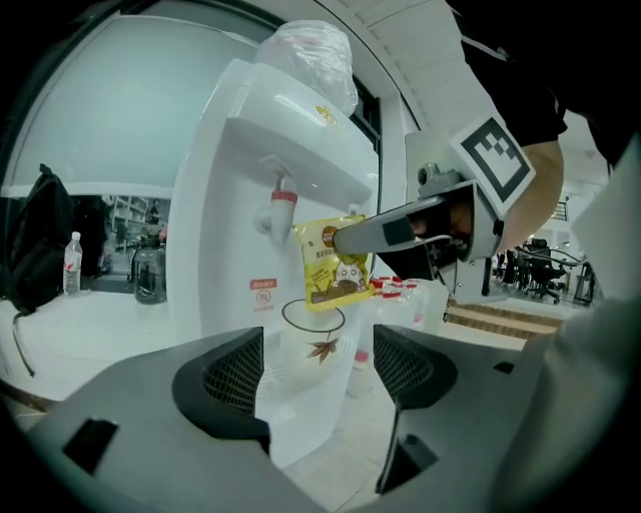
the yellow sachet at 335,259 depth estimate: 17 cm
point 390,132 depth value: 134 cm
sensor-to-point 453,320 distance: 144 cm
point 235,223 ↔ the yellow sachet at 335,259 distance: 12 cm
camera depth of point 278,251: 19 cm
measured distance point 453,320 to point 391,310: 164 cm
